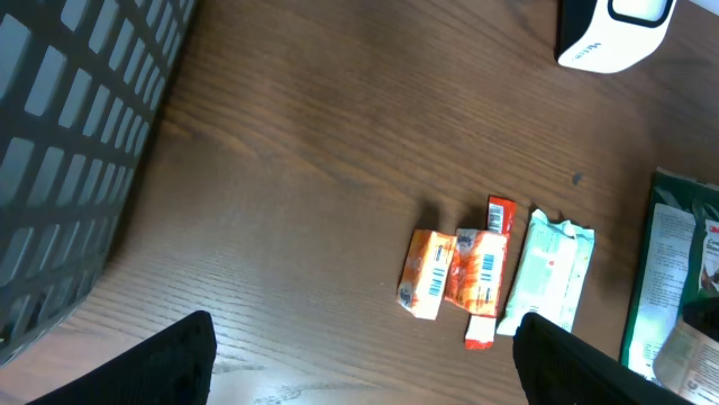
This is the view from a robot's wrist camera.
Prompt: the spot at column 35, row 196 or the spot at column 275, row 119 nearer to camera
Response: The spot at column 35, row 196.

Prompt: The spot at column 699, row 114 or the spot at column 613, row 30, farther from camera?
Response: The spot at column 699, row 114.

Prompt: Guess how far the spot at column 245, row 16 is from the lens. Measure in millimetres.
Response: 336 mm.

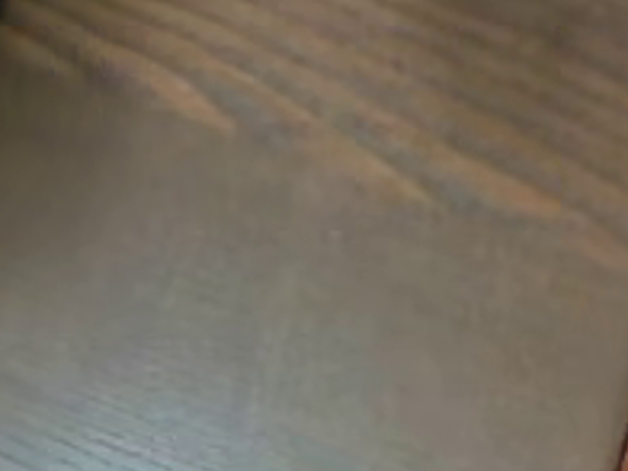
Prompt: Guess how far the spot at column 8, row 46 is from the lens. Measure in millimetres.
Response: 374 mm.

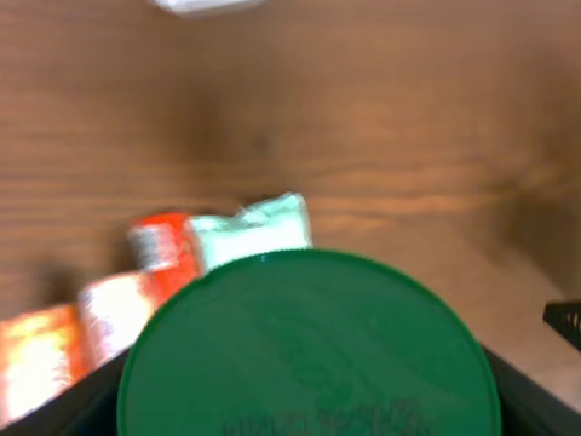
Prompt: Guess how far the spot at column 385, row 337 is from the lens. Measure in millimetres.
Response: 69 mm.

